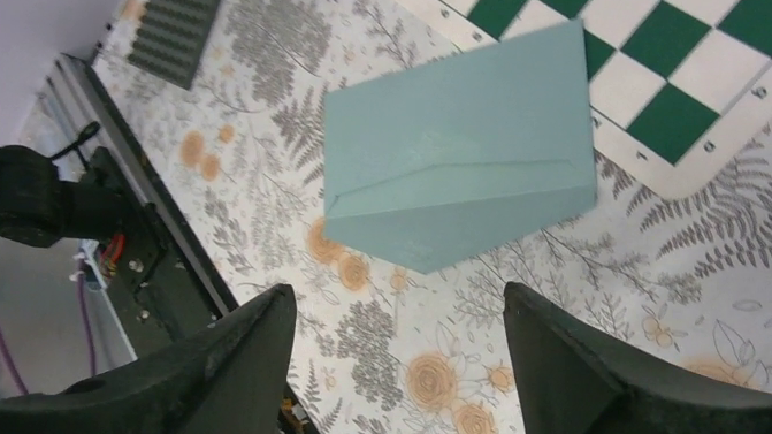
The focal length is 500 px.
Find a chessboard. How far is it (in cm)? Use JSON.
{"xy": [717, 25], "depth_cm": 28.5}
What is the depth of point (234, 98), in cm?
50.1
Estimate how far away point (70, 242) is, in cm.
64.4
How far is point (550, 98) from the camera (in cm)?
33.1
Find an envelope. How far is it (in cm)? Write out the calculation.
Location: (459, 135)
Endpoints: (433, 62), (488, 249)
Apparent size = √((488 − 433)² + (249 − 62)²) = 195 px
Actual size ≈ 15.1 cm
Depth = focal length × actual size / apparent size = 500 × 15.1 / 195 = 38.7 cm
